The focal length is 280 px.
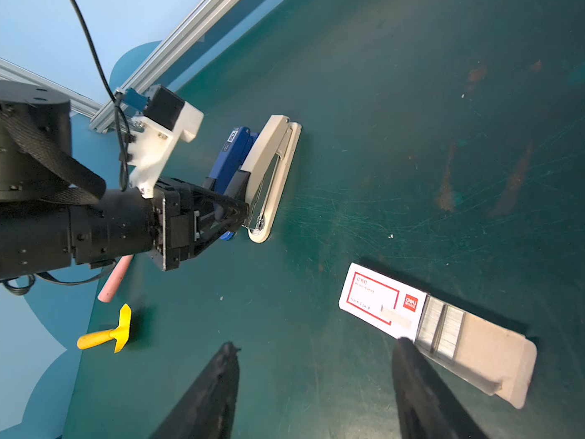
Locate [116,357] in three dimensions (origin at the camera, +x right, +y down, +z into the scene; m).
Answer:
(-0.322, 0.235, 0.566)

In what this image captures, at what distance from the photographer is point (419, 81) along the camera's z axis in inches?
10.15

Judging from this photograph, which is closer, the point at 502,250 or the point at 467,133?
the point at 502,250

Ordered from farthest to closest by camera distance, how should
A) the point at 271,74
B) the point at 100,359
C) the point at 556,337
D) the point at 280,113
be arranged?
the point at 100,359, the point at 271,74, the point at 280,113, the point at 556,337

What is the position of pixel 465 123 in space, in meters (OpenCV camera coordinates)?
(0.147, -0.077, 0.222)

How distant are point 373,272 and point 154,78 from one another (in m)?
0.606

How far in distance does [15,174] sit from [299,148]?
0.835 feet

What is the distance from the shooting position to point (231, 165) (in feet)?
1.280

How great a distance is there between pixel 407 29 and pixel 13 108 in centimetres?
33.3

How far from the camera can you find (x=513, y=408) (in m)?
0.176

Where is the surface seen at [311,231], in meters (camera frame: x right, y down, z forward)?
(0.023, 0.010, 0.312)

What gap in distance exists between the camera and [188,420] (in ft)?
0.228

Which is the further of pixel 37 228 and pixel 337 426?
pixel 337 426

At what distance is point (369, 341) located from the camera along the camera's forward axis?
0.245 m

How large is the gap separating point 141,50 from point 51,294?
0.558 meters

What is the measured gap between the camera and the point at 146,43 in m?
0.597

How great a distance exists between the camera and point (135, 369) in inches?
19.98

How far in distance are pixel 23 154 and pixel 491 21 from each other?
1.216 ft

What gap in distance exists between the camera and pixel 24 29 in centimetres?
58.9

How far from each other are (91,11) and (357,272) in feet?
2.239

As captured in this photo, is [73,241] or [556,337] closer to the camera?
[556,337]

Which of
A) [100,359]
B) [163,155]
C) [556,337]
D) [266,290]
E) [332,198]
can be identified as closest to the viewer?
[556,337]

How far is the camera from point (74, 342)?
71.9 centimetres
